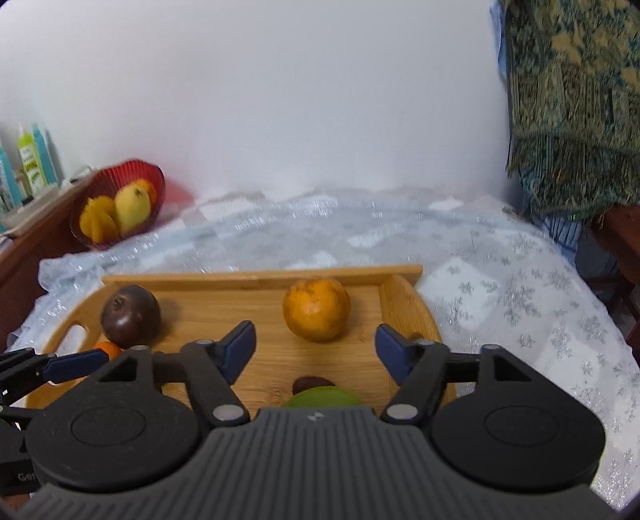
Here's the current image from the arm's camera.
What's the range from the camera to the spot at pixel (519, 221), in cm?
about 39.3 cm
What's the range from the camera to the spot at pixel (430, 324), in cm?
about 19.9 cm
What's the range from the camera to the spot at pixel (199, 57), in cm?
about 45.2 cm
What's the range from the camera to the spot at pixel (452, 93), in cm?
about 46.5 cm
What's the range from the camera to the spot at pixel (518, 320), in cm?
about 23.5 cm
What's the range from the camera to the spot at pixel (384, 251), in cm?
about 34.9 cm
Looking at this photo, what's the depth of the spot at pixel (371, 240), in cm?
about 37.1 cm
